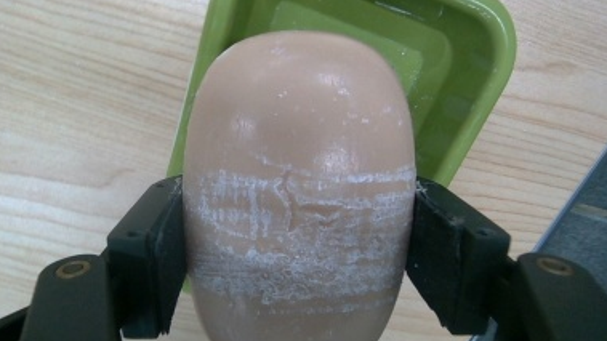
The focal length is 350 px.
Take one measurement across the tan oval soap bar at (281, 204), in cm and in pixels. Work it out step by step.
Actual size: about 4.9 cm
Edge pixels: (184, 204), (412, 204)
Size in pixels = 412 - 184 = 228 px
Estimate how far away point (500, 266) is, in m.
0.068
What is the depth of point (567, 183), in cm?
16.3
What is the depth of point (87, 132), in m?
0.146
